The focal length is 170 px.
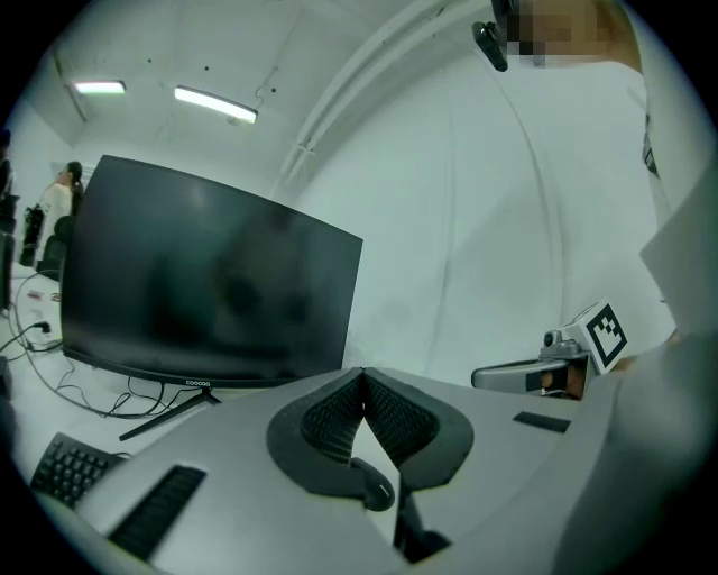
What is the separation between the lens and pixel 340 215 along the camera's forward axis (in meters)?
1.168

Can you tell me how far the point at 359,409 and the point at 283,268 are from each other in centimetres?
26.7

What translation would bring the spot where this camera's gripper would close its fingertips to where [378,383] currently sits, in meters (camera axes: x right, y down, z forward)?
(0.002, 0.002, -0.022)

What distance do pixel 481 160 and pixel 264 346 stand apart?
2.718 ft

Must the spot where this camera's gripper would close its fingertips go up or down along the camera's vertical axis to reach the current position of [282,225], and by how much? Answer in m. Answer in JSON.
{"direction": "up", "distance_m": 0.166}

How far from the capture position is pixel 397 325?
58.6 centimetres

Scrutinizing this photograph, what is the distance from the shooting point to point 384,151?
92.6 centimetres

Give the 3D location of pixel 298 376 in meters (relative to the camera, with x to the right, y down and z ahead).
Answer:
(-0.129, 0.191, 0.322)

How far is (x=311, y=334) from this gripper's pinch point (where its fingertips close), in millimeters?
257

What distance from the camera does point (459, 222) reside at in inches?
18.87

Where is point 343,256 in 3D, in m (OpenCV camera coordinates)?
(-0.037, -0.068, 0.378)

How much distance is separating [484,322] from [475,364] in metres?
0.109

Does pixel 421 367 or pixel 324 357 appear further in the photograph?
pixel 421 367

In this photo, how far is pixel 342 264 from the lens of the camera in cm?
37.8

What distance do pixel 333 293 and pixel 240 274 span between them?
0.188 metres

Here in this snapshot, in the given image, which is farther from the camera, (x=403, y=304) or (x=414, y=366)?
(x=403, y=304)

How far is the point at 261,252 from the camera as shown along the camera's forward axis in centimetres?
26.7

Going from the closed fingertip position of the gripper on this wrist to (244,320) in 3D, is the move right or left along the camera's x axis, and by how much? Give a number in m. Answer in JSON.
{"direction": "left", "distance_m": 0.206}

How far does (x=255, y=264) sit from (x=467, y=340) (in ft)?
1.687

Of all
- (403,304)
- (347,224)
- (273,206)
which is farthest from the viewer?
(347,224)

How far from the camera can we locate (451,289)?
463mm

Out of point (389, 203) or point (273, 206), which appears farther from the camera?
point (389, 203)

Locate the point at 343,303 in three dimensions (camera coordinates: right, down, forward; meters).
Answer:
(-0.038, 0.039, 0.387)

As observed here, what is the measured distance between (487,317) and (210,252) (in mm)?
594

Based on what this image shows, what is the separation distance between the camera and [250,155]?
6.364ft

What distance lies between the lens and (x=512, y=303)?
0.327 meters

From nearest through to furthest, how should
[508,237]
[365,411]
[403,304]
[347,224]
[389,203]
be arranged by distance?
1. [365,411]
2. [508,237]
3. [403,304]
4. [389,203]
5. [347,224]
